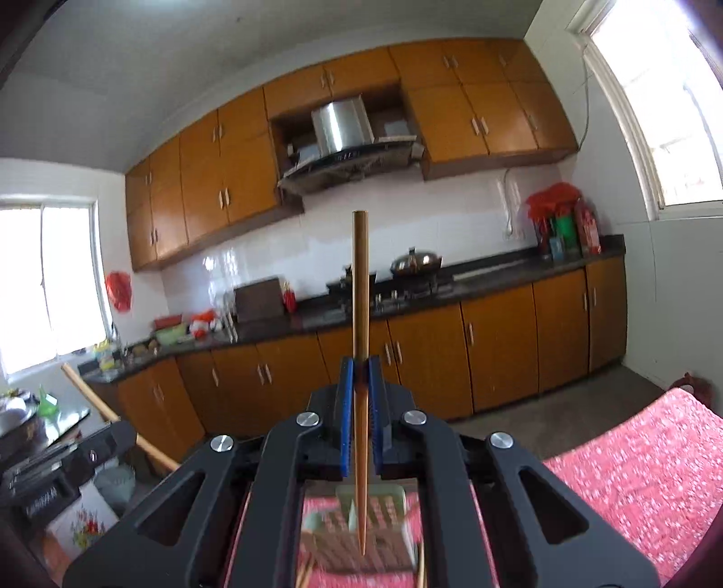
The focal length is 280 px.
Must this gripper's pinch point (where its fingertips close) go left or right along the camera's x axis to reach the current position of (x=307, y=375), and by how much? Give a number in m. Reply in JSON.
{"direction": "left", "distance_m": 0.293}

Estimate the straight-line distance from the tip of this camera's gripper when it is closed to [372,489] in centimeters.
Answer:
23.1

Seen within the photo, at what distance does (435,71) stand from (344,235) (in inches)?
51.99

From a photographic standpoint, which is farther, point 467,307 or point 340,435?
point 467,307

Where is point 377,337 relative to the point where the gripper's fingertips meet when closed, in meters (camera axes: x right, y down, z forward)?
(0.084, 0.182, 1.269)

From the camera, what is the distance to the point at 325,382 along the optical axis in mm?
1476

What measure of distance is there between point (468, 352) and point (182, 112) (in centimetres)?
287.3

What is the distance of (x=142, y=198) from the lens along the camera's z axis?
175.1 centimetres

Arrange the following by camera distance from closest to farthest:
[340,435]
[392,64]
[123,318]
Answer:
[340,435] → [392,64] → [123,318]

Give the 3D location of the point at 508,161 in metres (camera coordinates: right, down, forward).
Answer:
(0.975, -0.879, 1.510)

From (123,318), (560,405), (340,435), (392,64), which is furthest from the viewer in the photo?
(123,318)

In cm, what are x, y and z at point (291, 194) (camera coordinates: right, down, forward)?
(-46.1, -66.1, 173.6)

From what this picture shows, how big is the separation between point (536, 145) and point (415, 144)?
31.17 inches

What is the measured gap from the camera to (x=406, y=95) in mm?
1384

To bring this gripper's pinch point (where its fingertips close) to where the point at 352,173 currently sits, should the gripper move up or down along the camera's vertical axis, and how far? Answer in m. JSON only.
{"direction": "up", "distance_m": 0.801}

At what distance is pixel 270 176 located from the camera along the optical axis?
1.562 m

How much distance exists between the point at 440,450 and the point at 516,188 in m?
2.140

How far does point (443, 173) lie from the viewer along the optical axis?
1648mm

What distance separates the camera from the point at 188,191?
166.9cm

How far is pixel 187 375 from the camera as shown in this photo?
1646mm

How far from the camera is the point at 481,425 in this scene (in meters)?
1.321

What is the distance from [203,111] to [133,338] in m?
1.968

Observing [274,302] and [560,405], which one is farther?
[274,302]

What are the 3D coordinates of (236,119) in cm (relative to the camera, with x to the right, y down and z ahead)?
(-87.9, -123.1, 154.6)

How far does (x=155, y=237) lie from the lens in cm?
177.1

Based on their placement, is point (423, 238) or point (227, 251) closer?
point (423, 238)

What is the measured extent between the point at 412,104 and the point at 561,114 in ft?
3.501
